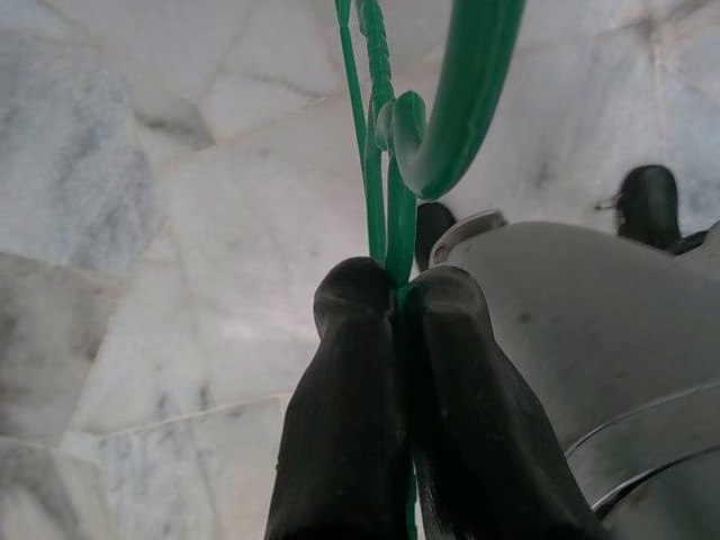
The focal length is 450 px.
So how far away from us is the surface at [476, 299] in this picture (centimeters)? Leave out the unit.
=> 8.4
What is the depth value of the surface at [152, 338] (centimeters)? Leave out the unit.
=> 70.2
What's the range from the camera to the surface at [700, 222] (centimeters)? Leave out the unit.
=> 59.2
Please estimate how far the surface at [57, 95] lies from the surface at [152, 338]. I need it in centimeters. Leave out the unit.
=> 37.4
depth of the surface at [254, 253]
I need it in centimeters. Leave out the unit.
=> 66.2
